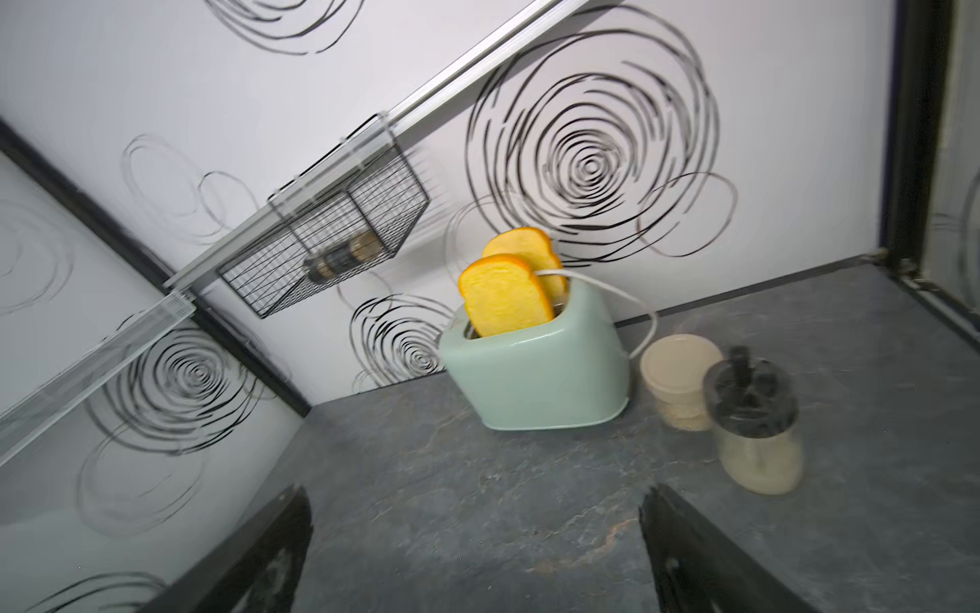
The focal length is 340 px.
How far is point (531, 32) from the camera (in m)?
0.372
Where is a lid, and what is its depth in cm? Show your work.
Position in the image: (750, 399)
Opposite edges: (730, 432), (772, 362)
Span in pixels = √((772 - 730)² + (432 - 362)²) = 82 px
Physical span ≈ 6.3 cm
Distance = focal length × physical span / span in pixels = 340 × 6.3 / 82 = 26.1 cm
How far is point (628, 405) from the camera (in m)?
0.446
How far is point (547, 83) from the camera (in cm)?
42.8
